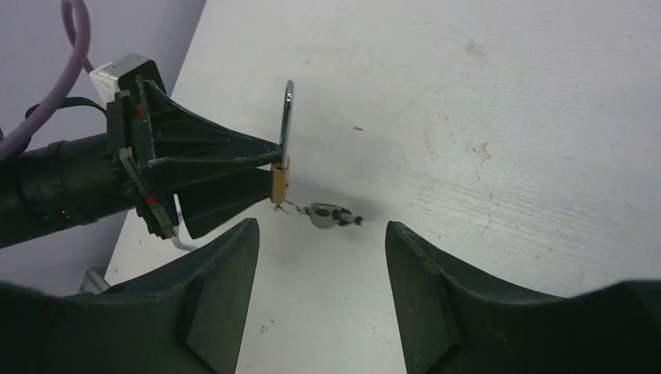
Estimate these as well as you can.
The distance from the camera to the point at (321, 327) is 330 mm.
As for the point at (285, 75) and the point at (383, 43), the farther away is the point at (285, 75).
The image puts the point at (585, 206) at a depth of 236 mm.
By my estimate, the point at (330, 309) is 329 mm from the camera.
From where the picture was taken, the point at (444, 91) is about 312 mm away.
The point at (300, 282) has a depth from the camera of 354 mm.
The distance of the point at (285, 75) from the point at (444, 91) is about 210 mm.
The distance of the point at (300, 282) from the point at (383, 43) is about 269 mm.
